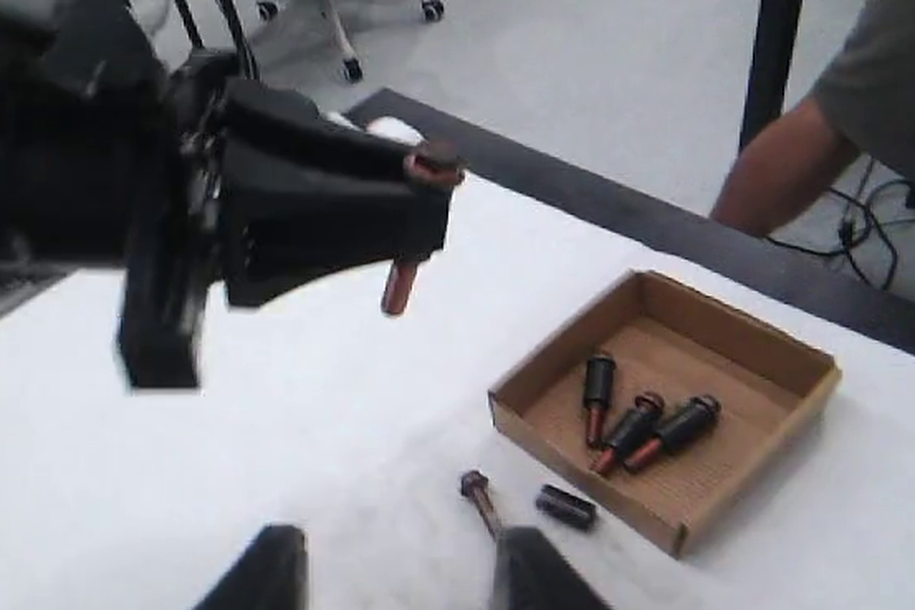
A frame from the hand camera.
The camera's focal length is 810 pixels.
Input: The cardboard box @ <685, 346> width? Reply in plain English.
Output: About 155 millimetres, judging by the image.
